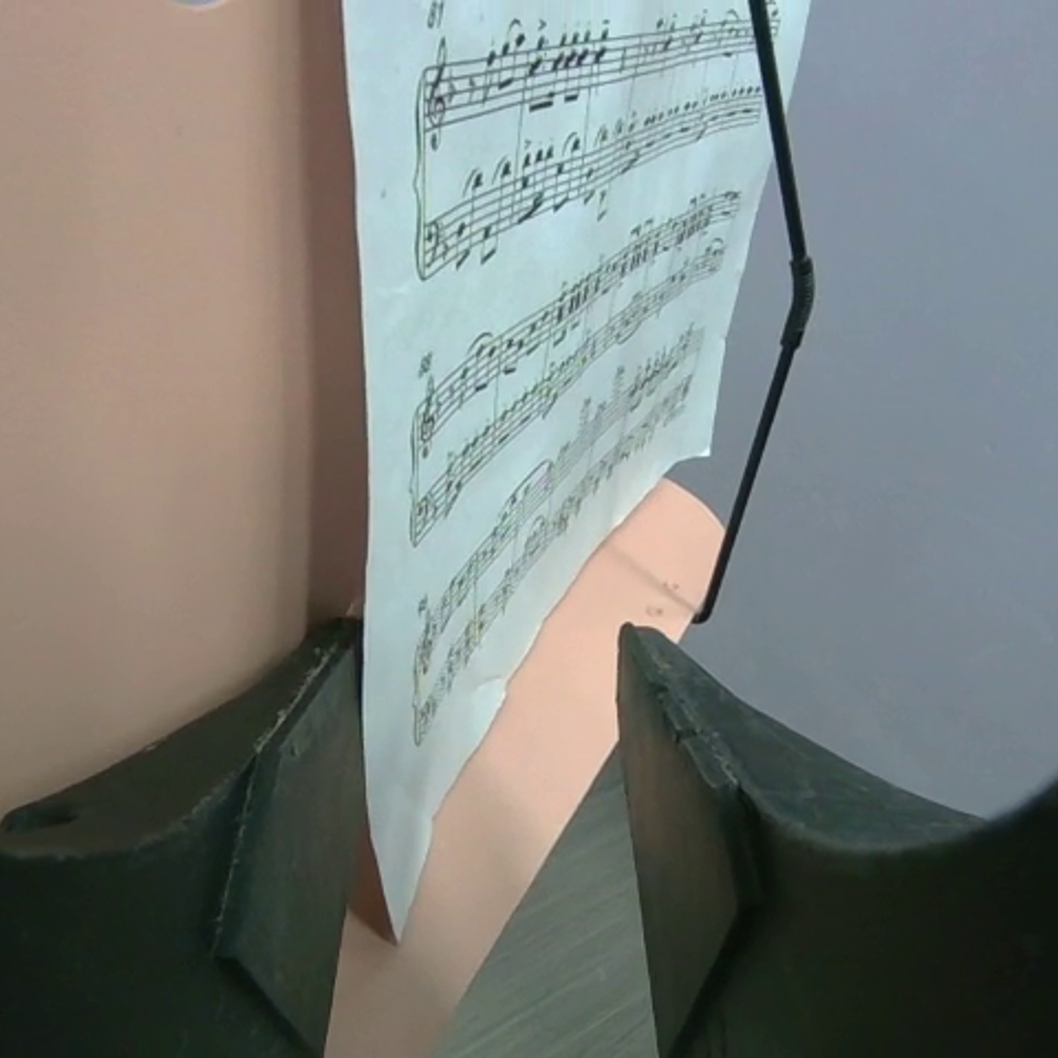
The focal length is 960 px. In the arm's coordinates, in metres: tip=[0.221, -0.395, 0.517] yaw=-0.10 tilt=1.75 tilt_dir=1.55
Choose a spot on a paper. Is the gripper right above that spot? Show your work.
Paper: at (556, 115)
Where the gripper would land: (440, 736)
Offset right in the picture ~ -0.018 m (measured in the arm's xy plane; from this camera angle, the point appears right of the landing spot)
Offset up in the picture ~ 0.046 m
Picture right, in the arm's axes = (cos(yaw), sin(yaw)) = (cos(-0.10), sin(-0.10)) = (0.995, -0.100)
Picture up, in the arm's axes = (-sin(yaw), cos(yaw)) = (0.100, 0.995)
Move = offset right * picture right + offset up * picture up = -0.018 * (0.995, -0.100) + 0.046 * (0.100, 0.995) = (-0.013, 0.048) m
New position = tip + move = (0.221, -0.395) + (-0.013, 0.048) = (0.208, -0.347) m
Length of the move = sqrt((-0.013)**2 + 0.048**2) = 0.050 m
Lined up (within 0.02 m)? 0.050 >= 0.02, so no
